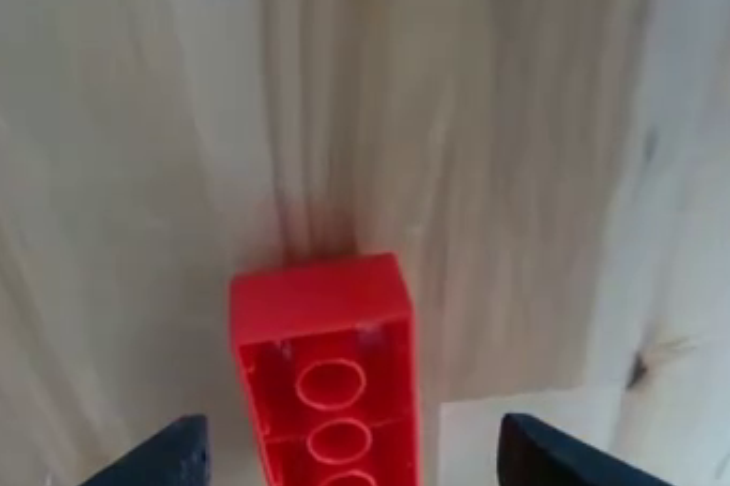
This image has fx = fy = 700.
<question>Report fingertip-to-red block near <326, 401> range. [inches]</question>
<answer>0.8 inches</answer>
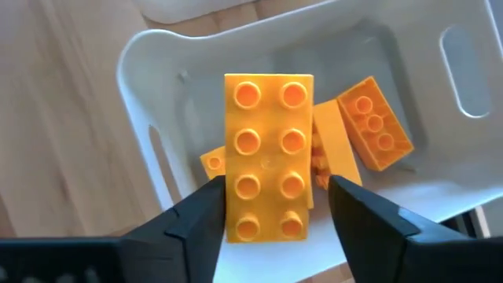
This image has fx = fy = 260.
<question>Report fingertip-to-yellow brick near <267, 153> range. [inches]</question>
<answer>0.8 inches</answer>
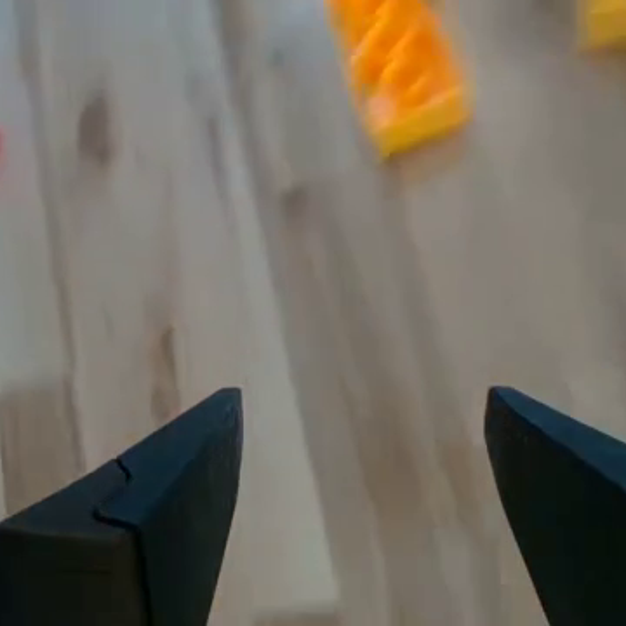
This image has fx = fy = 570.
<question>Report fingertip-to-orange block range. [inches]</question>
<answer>4.8 inches</answer>
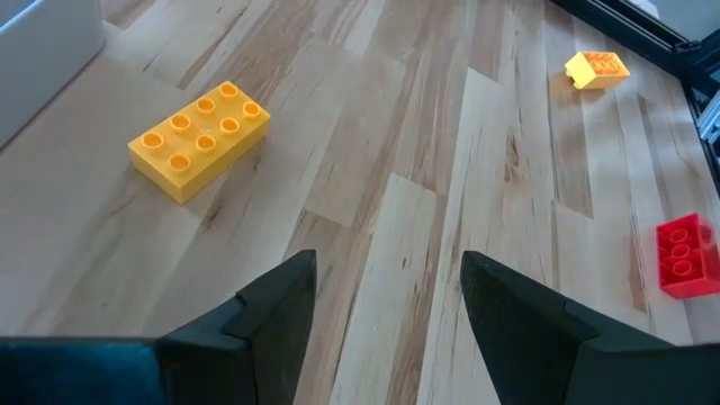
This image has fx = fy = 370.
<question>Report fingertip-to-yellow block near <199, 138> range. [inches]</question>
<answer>4.8 inches</answer>
